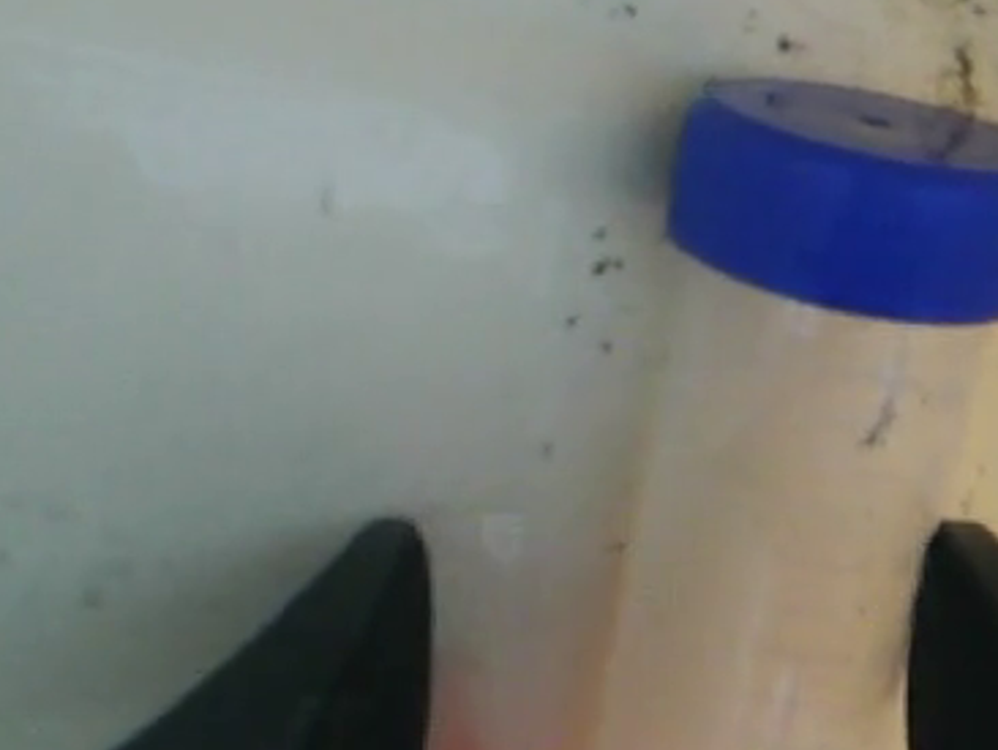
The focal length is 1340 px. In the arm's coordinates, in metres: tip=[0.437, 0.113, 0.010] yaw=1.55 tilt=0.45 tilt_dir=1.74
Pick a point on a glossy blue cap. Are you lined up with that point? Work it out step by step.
Glossy blue cap: at (854, 200)
Spot straight below the gripper: (604, 544)
Error right in the image ≈ 0.013 m
Error up in the image ≈ 0.039 m
Image right, in the arm's axes = (cos(yaw), sin(yaw)) = (cos(1.55), sin(1.55)) = (0.021, 1.000)
Image up, in the arm's axes = (-sin(yaw), cos(yaw)) = (-1.000, 0.021)
Move = error right * image right + error up * image up = 0.013 * (0.021, 1.000) + 0.039 * (-1.000, 0.021) = (-0.039, 0.014) m
Goal = tip + move = (0.437, 0.113) + (-0.039, 0.014) = (0.398, 0.127) m
Distance to move = sqrt((-0.039)^2 + 0.014^2) = 0.041 m
Lined up (within 0.02 m)? 0.041 >= 0.02, so no
